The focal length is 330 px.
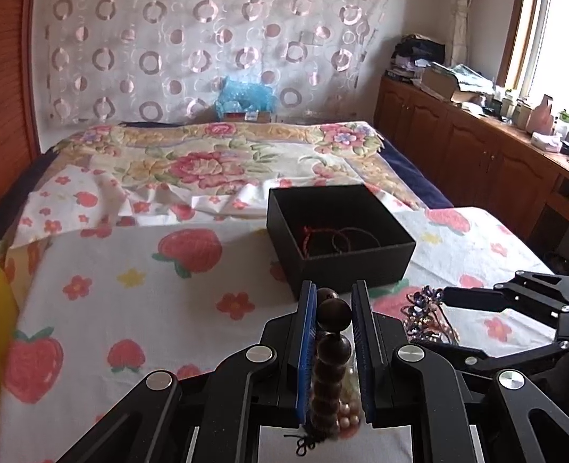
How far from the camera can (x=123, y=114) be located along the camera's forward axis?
6.114 ft

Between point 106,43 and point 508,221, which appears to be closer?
point 508,221

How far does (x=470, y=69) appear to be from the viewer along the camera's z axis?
5.295ft

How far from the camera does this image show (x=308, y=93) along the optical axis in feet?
6.859

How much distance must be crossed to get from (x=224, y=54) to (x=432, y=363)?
2.153 m

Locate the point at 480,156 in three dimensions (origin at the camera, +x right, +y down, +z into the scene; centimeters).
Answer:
(98.6, -37.4, 141.4)

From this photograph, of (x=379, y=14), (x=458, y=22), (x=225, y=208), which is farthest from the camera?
(x=379, y=14)

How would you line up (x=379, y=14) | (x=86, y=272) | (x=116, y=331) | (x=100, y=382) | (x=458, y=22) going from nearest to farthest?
(x=100, y=382) → (x=116, y=331) → (x=86, y=272) → (x=458, y=22) → (x=379, y=14)

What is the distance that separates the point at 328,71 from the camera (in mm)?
2017

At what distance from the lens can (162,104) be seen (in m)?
1.908

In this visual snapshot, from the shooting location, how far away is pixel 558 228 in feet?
3.933

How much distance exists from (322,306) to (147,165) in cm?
114.8

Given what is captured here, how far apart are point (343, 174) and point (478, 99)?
110.2 cm

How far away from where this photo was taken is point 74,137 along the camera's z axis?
3.736 feet

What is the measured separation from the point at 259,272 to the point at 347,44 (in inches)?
81.92

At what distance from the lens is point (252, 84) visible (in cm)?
198.6

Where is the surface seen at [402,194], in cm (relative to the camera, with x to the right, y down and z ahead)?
(41.8, -13.0, 110.2)

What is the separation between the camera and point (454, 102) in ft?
5.117

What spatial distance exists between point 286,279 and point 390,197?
630 millimetres

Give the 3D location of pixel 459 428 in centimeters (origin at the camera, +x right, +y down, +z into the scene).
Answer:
(3.2, 4.0, 4.9)

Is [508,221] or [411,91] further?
[411,91]

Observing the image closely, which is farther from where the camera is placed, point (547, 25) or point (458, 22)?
point (458, 22)

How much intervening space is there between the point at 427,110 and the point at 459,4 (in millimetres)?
833
